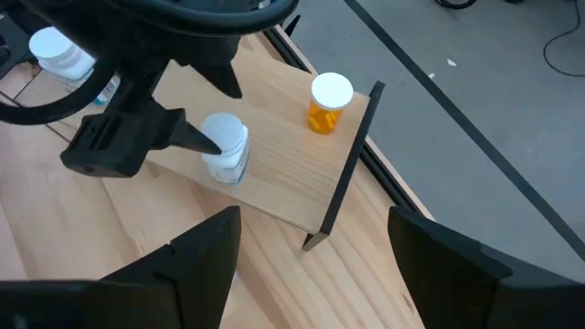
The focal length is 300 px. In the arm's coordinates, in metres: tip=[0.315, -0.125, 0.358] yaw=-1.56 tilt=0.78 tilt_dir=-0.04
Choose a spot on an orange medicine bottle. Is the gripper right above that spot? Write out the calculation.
Orange medicine bottle: at (332, 88)
Where the gripper would land: (285, 277)
Offset right in the image ≈ 0.041 m
Offset up in the image ≈ 0.177 m
Image right, in the arm's axes = (cos(yaw), sin(yaw)) = (cos(-1.56), sin(-1.56)) = (0.011, -1.000)
Image up, in the arm's axes = (-sin(yaw), cos(yaw)) = (1.000, 0.011)
Move = offset right × image right + offset up × image up = 0.041 × (0.011, -1.000) + 0.177 × (1.000, 0.011) = (0.177, -0.039) m
Target = tip + move = (0.315, -0.125) + (0.177, -0.039) = (0.492, -0.164) m
Distance to move = √(0.177² + (-0.039)²) = 0.181 m
Lined up (within 0.02 m)? 0.181 ≥ 0.02, so no
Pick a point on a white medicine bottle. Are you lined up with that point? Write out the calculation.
White medicine bottle: at (224, 129)
Where the gripper would land: (285, 277)
Offset right in the image ≈ -0.065 m
Offset up in the image ≈ 0.114 m
Image right, in the arm's axes = (cos(yaw), sin(yaw)) = (cos(-1.56), sin(-1.56)) = (0.011, -1.000)
Image up, in the arm's axes = (-sin(yaw), cos(yaw)) = (1.000, 0.011)
Move = offset right × image right + offset up × image up = -0.065 × (0.011, -1.000) + 0.114 × (1.000, 0.011) = (0.113, 0.066) m
Target = tip + move = (0.315, -0.125) + (0.113, 0.066) = (0.428, -0.059) m
Distance to move = √(0.113² + 0.066²) = 0.131 m
Lined up (within 0.02 m)? 0.131 ≥ 0.02, so no
